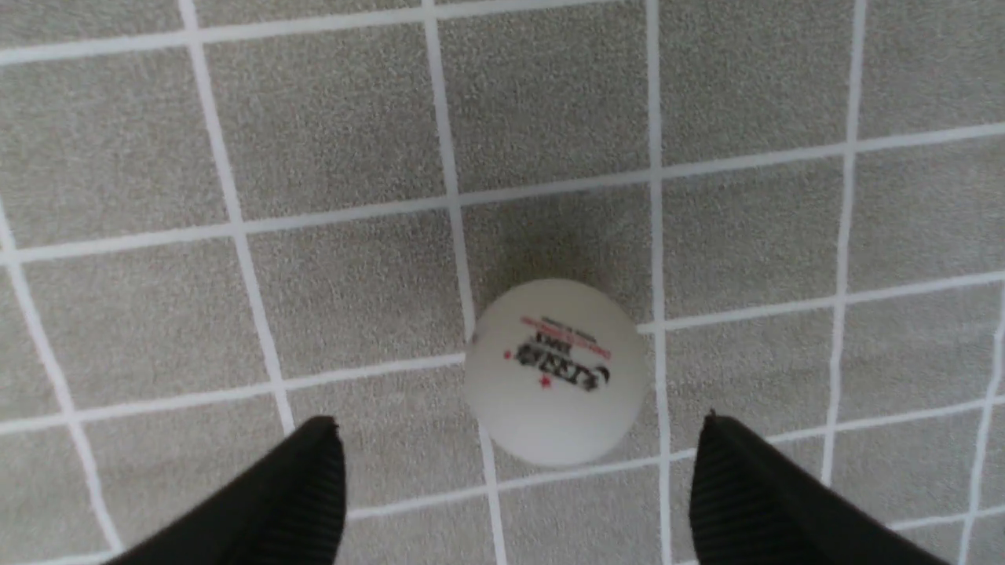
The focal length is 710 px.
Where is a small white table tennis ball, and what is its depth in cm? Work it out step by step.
Location: (556, 369)
Edge pixels: (514, 455), (596, 290)
Apparent span = sqrt((596 - 514)^2 + (455 - 290)^2) = 184 px
True span ≈ 4.0 cm
Depth = focal length * true span / apparent span = 710 * 4.0 / 184 = 15.4 cm
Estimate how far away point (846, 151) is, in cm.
16.9
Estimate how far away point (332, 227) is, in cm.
16.0
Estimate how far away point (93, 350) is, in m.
0.16
